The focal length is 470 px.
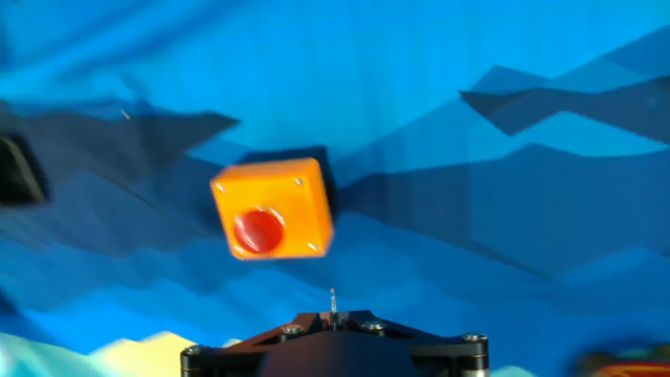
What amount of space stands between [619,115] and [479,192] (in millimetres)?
115

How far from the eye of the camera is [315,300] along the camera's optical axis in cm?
48.7

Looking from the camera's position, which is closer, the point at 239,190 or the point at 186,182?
the point at 239,190

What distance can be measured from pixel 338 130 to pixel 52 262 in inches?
14.74

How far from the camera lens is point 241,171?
38.1 centimetres

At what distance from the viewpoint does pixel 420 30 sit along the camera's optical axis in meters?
0.348

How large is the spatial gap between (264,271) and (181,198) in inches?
4.32

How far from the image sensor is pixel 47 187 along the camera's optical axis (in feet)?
1.592

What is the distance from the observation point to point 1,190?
1.594ft

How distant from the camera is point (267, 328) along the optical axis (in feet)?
1.704

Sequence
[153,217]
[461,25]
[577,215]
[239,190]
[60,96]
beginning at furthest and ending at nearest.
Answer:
[153,217], [60,96], [577,215], [239,190], [461,25]

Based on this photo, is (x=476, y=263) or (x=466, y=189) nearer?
(x=466, y=189)

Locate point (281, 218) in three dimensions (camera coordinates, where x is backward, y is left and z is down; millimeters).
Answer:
(-364, 45, 18)

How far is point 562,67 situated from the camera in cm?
34.1

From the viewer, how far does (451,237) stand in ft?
1.388

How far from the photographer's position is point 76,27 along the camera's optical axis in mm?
400

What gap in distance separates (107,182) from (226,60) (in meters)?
0.186

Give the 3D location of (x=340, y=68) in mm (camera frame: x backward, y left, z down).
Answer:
(-372, -1, -100)

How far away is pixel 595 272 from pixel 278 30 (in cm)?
33.5

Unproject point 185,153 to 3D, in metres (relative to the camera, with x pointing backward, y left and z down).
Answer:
(-0.437, 0.141, -0.039)

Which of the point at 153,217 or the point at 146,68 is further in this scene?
the point at 153,217

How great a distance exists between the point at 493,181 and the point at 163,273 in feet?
1.154

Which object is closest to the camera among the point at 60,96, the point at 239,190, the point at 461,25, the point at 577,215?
the point at 461,25
